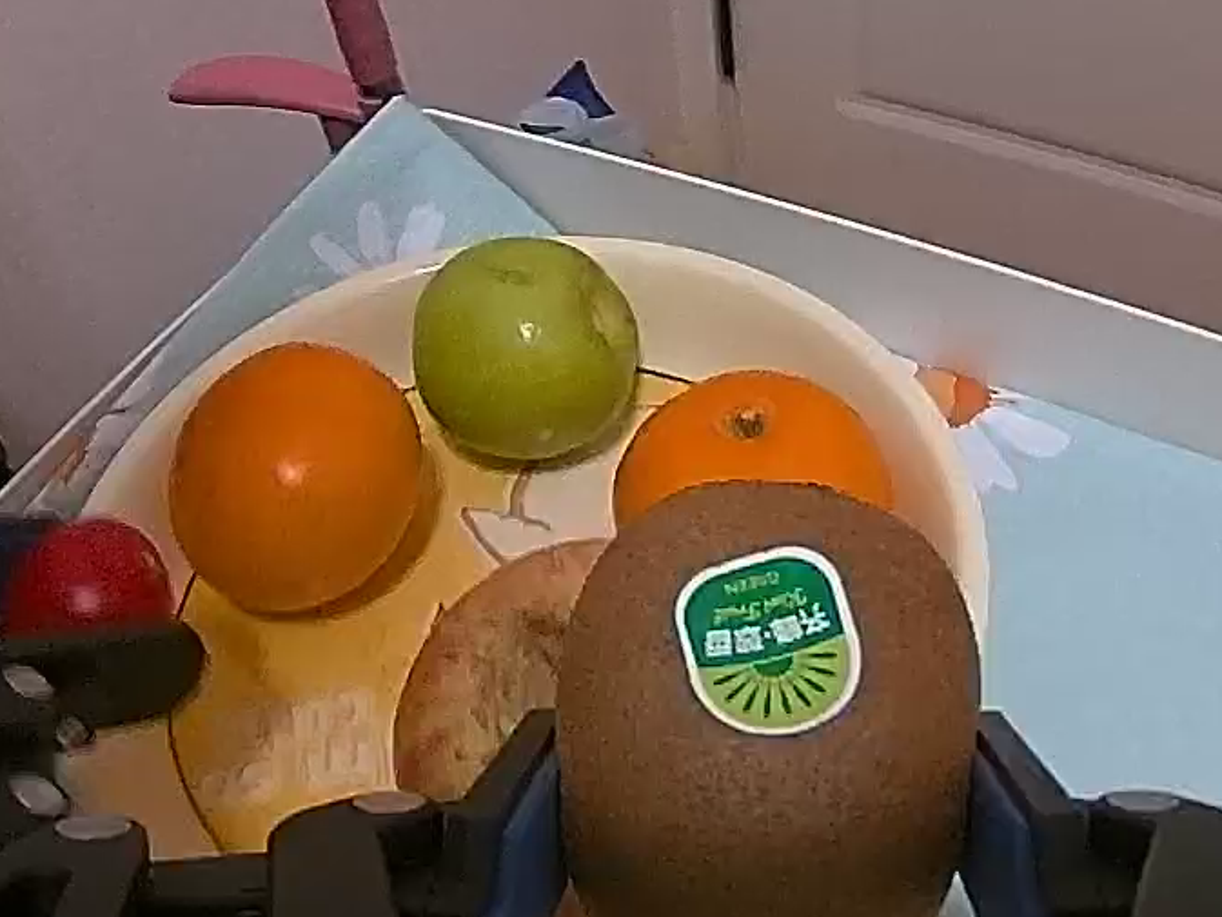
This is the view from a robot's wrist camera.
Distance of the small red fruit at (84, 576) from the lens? 21.0 cm
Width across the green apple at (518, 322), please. 5.1 cm
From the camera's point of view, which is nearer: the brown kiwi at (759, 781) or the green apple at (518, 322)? The brown kiwi
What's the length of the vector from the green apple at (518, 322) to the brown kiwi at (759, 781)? 19.5 cm
